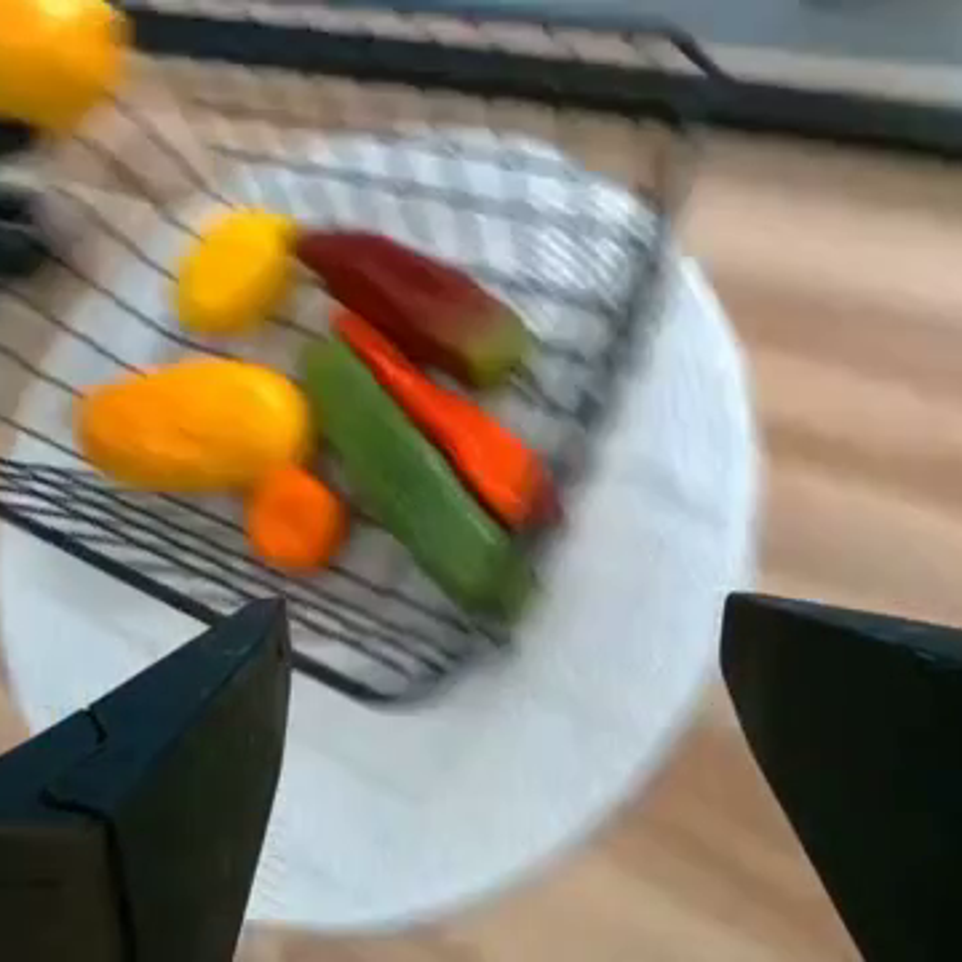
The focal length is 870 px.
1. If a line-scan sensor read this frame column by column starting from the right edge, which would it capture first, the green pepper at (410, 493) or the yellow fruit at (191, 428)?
the green pepper
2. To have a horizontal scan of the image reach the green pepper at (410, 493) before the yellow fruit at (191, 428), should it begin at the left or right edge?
right
